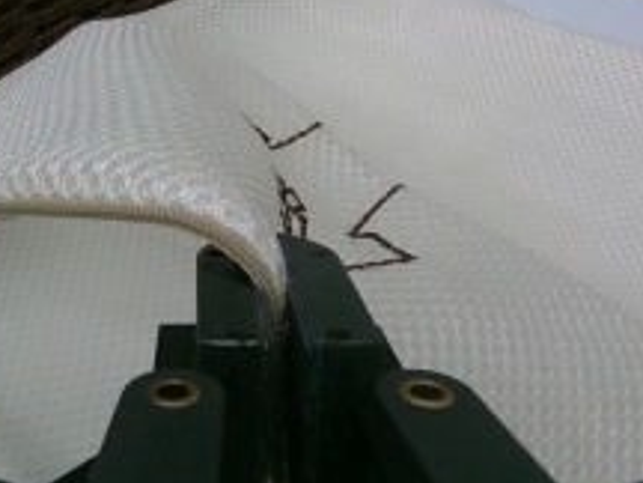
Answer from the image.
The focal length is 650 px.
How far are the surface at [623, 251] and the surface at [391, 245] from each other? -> Around 0.075 m, point to point.
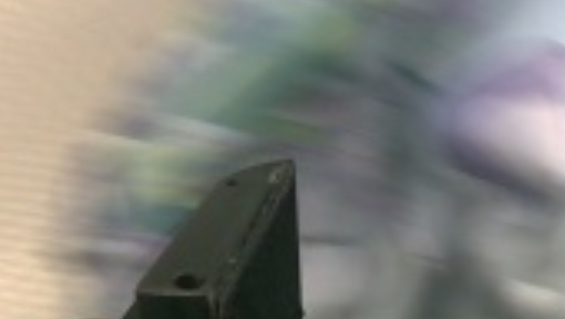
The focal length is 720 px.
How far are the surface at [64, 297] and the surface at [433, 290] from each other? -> Around 0.096 m, point to point.
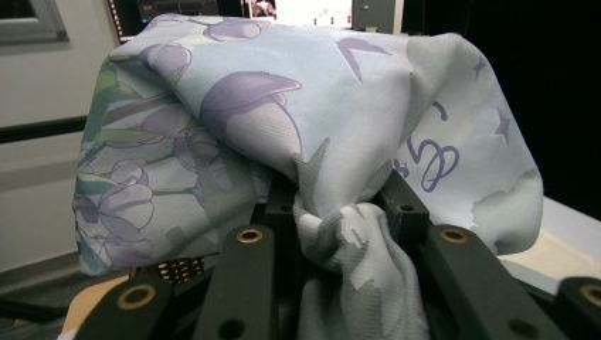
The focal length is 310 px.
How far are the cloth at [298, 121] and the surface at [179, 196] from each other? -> Around 0.057 m, point to point.
